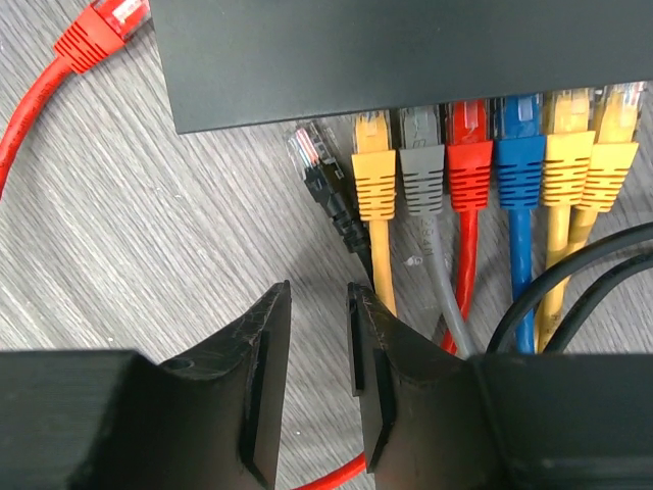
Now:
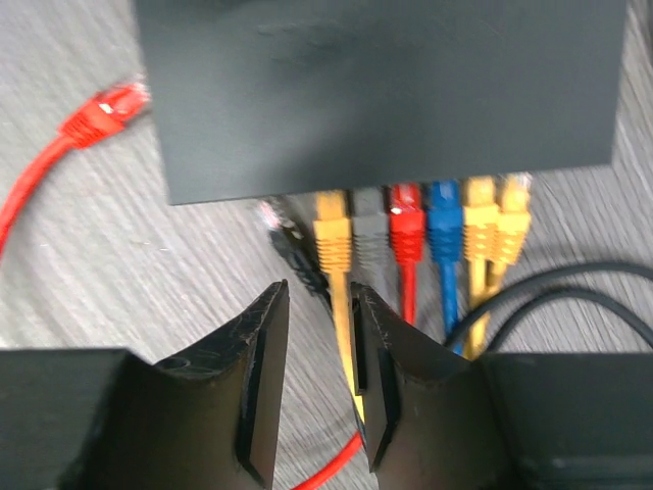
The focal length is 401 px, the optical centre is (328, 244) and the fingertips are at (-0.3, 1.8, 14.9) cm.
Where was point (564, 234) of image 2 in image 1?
out of view
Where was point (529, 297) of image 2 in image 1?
[621, 259]
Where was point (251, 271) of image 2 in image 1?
[277, 221]
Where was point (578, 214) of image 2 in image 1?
out of view
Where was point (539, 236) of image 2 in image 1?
[641, 179]
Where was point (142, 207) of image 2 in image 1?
[153, 145]
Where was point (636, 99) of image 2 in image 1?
out of view
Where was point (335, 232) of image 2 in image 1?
[377, 169]
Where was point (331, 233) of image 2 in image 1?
[372, 170]
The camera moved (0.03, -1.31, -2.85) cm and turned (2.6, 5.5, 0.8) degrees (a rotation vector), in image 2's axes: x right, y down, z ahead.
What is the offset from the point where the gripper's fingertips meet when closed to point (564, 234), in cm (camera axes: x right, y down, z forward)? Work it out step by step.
Match in image 1: out of view, so can't triangulate
Estimated depth ~ 17.1 cm
Right of the camera = (x - centre x) * depth / focal length = (564 - 328) * 17.1 / 401 = 10.1 cm
Down from the camera = (y - centre y) * depth / focal length = (234 - 244) * 17.1 / 401 = -0.4 cm
Offset = (right, down, depth) - fingertips = (10.1, -0.4, 17.1) - (-0.3, 1.8, 14.9) = (10.4, -2.2, 2.2) cm
Would the fingertips close on that exact spot? no
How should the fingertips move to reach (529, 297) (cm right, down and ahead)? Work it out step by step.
Match in image 1: (621, 259)
Lens distortion: small
With the camera's turn undone = (621, 259) rotated by (-2.6, -5.5, -0.8) degrees = (567, 272)
Shift in x = 567 - 529 = 38 px
Pixels from centre = 567 - 328 = 239 px
Depth = (focal length * move right - pixels from centre * move ahead) / shift = (401 * 0.03 - 239 * (-2.85)) / 38 = (12.03 - (-681.15)) / 38 = 693.18 / 38 = 18.2 cm
Right of the camera = (x - centre x) * depth / focal length = (529 - 328) * 18.2 / 401 = 9.1 cm
Down from the camera = (y - centre y) * depth / focal length = (297 - 244) * 18.2 / 401 = 2.4 cm
Offset = (right, down, depth) - fingertips = (9.1, 2.4, 18.2) - (-0.3, 1.8, 14.9) = (9.4, 0.6, 3.3) cm
Would the fingertips close on that exact spot? no
